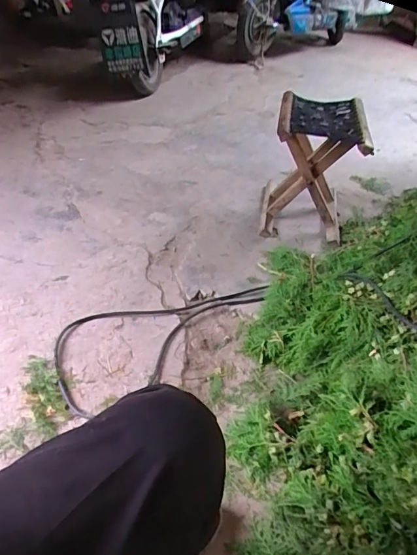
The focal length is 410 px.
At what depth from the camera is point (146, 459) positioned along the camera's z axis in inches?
11.71

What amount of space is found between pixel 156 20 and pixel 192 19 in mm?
198

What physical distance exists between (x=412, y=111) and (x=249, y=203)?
4.587 feet

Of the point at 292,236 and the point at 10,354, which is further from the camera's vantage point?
the point at 292,236

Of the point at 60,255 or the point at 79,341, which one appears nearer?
the point at 79,341

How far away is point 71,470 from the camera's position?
0.947 ft

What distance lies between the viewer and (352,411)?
678mm

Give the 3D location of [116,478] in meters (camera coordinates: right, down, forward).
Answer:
(-0.064, 0.140, 0.287)

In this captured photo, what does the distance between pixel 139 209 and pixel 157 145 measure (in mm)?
435

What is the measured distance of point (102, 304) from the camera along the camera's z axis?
993 millimetres

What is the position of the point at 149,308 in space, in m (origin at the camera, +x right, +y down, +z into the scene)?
(-0.144, 0.076, 1.008)

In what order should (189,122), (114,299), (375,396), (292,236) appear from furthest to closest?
(189,122) > (292,236) > (114,299) > (375,396)

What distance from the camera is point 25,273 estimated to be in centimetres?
103.1

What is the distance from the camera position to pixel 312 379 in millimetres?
878

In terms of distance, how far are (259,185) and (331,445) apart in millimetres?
1038

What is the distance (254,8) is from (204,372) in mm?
2396

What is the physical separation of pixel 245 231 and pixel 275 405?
0.578 metres

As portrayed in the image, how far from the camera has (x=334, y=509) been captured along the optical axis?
624 millimetres

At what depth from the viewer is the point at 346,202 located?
140.6 cm

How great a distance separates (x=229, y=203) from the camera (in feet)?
4.696

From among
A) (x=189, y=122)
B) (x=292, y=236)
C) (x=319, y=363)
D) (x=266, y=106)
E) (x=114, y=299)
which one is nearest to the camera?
(x=319, y=363)

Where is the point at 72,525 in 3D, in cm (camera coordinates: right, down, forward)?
(-8.9, 16.2, 27.0)

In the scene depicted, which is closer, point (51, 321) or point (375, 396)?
point (375, 396)
